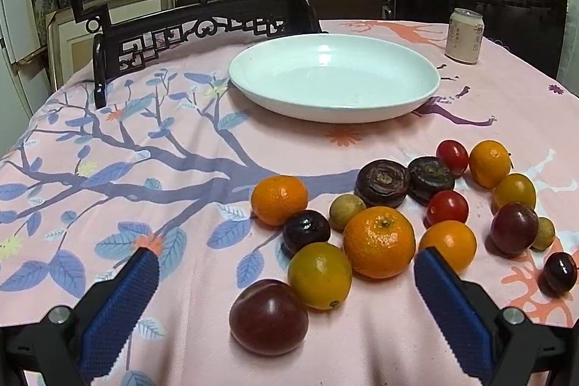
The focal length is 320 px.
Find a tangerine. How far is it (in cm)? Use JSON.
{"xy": [278, 198], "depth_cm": 20.5}
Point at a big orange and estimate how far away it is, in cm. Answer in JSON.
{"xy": [377, 240], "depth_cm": 17.0}
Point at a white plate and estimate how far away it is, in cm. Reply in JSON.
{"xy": [326, 78], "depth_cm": 39.7}
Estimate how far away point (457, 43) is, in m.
0.462
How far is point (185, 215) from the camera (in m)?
0.223
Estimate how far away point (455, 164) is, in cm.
24.1
